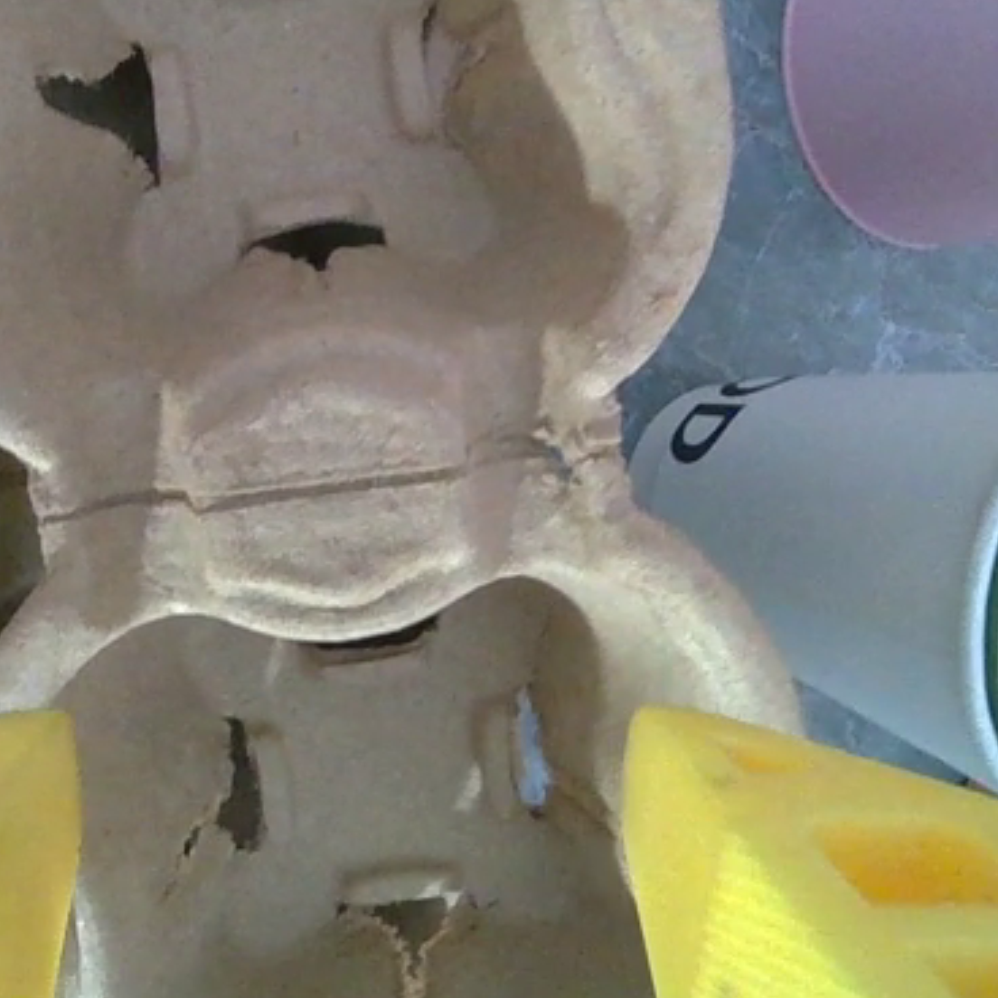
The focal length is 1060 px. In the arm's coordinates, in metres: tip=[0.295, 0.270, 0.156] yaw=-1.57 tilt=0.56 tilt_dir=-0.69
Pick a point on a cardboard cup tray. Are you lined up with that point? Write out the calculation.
Cardboard cup tray: pixel (258, 258)
Spot straight below the gripper: (239, 640)
Error right in the image ≈ 0.012 m
Error up in the image ≈ 0.048 m
Image right, in the arm's axes = (cos(yaw), sin(yaw)) = (cos(-1.57), sin(-1.57)) = (0.001, -1.000)
Image up, in the arm's axes = (-sin(yaw), cos(yaw)) = (1.000, 0.001)
Move = error right × image right + error up × image up = 0.012 × (0.001, -1.000) + 0.048 × (1.000, 0.001) = (0.048, -0.012) m
Goal = tip + move = (0.295, 0.270) + (0.048, -0.012) = (0.343, 0.258) m
Length of the move = √(0.048² + (-0.012)²) = 0.049 m
Lined up (within 0.02 m)? 0.049 ≥ 0.02, so no
